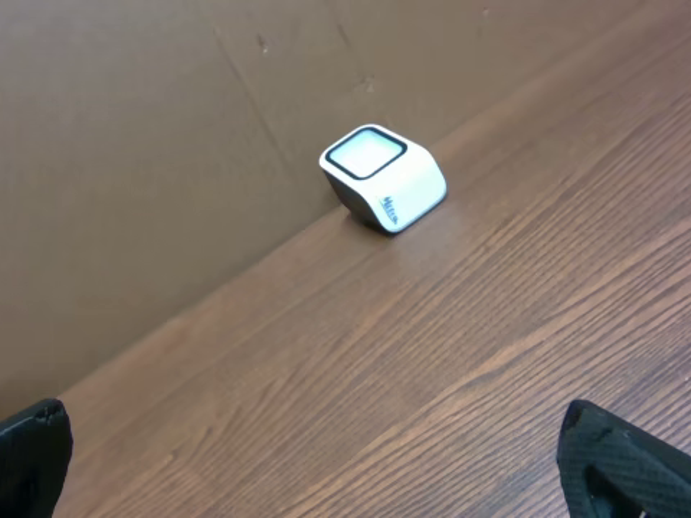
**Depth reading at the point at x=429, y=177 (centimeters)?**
51.0

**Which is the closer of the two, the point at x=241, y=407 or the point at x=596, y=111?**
point at x=241, y=407

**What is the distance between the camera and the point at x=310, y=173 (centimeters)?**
63.6

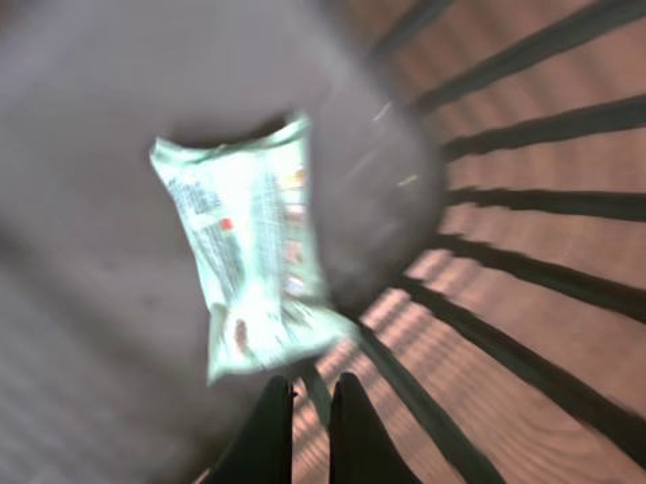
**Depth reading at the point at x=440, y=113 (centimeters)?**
22.4

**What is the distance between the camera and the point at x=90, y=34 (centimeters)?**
21.1

